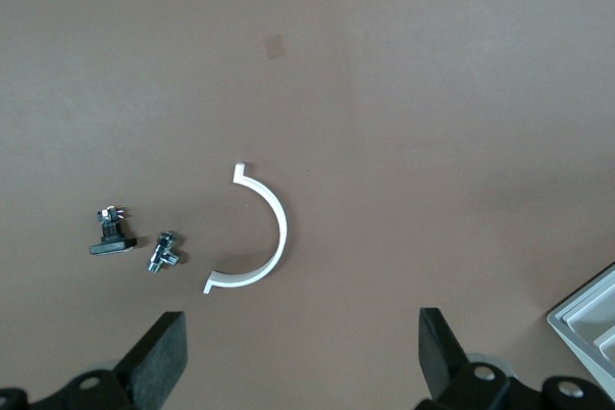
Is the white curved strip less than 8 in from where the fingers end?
no
